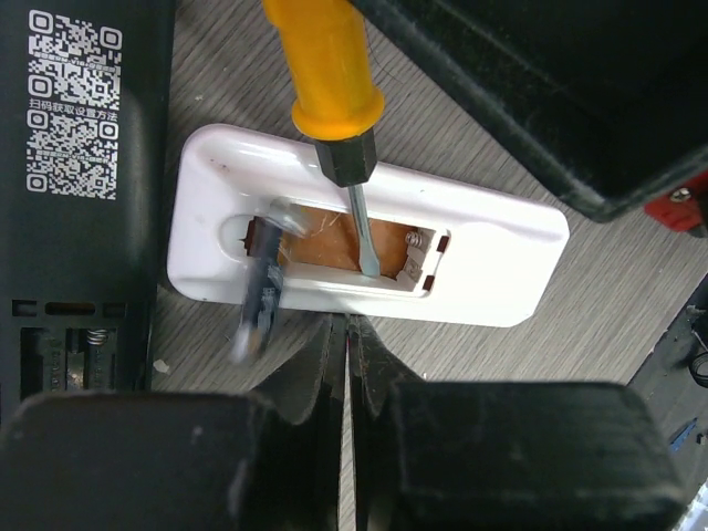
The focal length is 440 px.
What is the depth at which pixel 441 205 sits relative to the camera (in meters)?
0.130

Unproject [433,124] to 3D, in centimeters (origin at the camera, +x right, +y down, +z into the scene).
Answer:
(2.7, -5.1, 15.3)

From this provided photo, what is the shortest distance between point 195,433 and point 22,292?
101 millimetres

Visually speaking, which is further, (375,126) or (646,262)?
(646,262)

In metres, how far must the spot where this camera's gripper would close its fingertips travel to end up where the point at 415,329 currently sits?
0.032

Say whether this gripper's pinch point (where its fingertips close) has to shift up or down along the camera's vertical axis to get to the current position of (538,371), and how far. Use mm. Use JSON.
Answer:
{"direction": "down", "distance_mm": 28}

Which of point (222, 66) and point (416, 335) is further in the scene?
point (416, 335)

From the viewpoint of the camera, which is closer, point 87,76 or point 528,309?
point 87,76

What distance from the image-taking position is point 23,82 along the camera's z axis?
0.097 metres

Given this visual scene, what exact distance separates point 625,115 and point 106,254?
4.45 inches

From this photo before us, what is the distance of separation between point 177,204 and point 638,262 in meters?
0.206

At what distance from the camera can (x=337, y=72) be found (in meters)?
0.076

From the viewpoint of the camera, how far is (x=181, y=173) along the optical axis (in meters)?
0.109

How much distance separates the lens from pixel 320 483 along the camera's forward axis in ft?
0.207

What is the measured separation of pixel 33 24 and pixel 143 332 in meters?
0.076

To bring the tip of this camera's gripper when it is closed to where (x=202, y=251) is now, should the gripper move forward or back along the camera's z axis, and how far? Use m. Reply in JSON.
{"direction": "back", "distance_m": 0.033}

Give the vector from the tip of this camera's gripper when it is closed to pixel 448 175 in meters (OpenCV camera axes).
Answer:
(0.038, -0.052, 0.010)

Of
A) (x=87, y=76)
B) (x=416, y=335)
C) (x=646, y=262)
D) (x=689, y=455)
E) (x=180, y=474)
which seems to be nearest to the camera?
(x=180, y=474)

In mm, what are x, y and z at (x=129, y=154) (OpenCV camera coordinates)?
(-56, -28, 107)

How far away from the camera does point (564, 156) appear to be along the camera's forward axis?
0.169ft

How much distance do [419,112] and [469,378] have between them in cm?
10.8

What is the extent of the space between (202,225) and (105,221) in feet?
0.077

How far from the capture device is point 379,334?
0.161 meters

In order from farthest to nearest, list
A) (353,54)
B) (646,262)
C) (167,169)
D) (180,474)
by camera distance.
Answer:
1. (646,262)
2. (167,169)
3. (353,54)
4. (180,474)

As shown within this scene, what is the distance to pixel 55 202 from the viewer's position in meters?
0.103

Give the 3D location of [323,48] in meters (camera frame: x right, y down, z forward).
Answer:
(-0.005, -0.037, 0.072)

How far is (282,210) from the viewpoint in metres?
0.117
